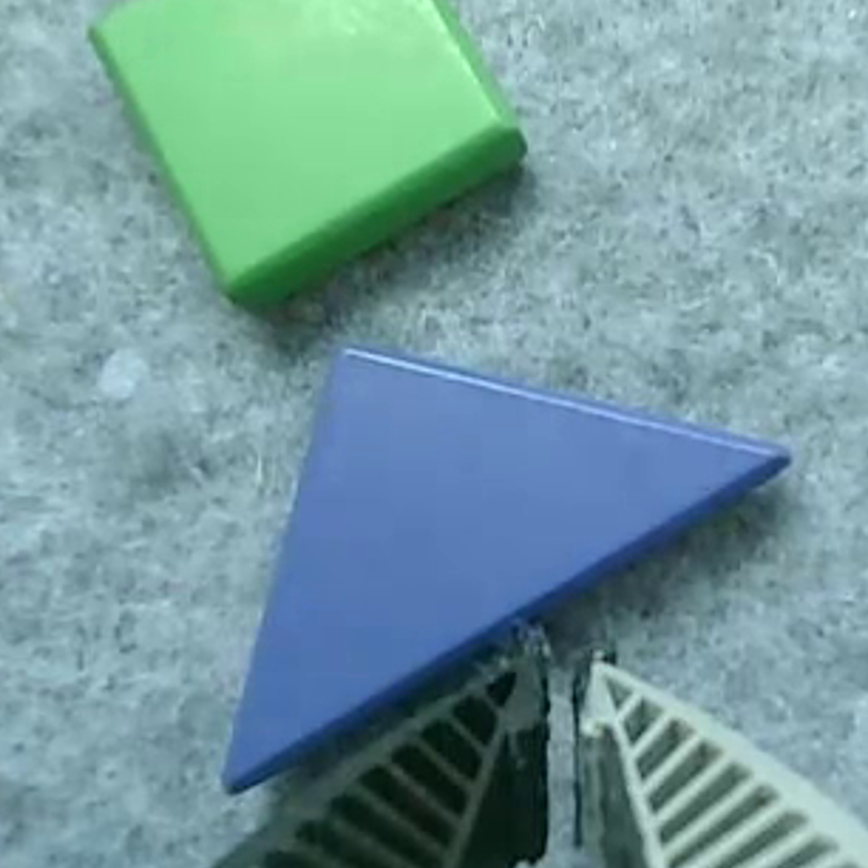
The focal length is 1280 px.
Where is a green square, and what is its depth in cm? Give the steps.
Location: (310, 80)
Endpoints: (165, 174), (452, 9)
Size in the image = √((452 − 165)² + (174 − 9)²) = 331 px
Real size ≈ 3.5 cm
Depth = focal length × real size / size in the image = 1280 × 3.5 / 331 = 13.5 cm
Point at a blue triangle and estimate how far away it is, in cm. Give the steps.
Location: (463, 534)
Endpoints: (345, 348), (512, 626)
Size in the image = √((512 − 345)² + (626 − 348)²) = 324 px
Real size ≈ 3.3 cm
Depth = focal length × real size / size in the image = 1280 × 3.3 / 324 = 13.0 cm
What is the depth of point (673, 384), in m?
0.136
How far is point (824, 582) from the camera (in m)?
0.133
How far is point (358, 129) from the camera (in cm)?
13.3
